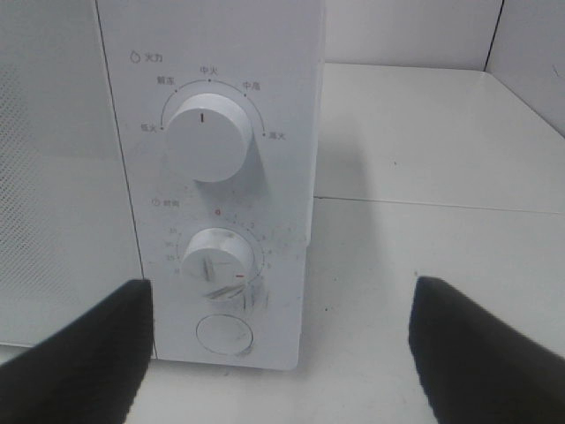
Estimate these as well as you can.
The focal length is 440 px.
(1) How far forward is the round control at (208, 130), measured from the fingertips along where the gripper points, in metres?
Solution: Estimated 0.085 metres.
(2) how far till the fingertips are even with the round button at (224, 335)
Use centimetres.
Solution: About 12.6 centimetres.
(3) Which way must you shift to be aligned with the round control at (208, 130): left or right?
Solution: The round control at (208, 130)? left.
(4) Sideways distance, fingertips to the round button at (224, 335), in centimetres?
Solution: Roughly 3.4 centimetres left for the round button at (224, 335).
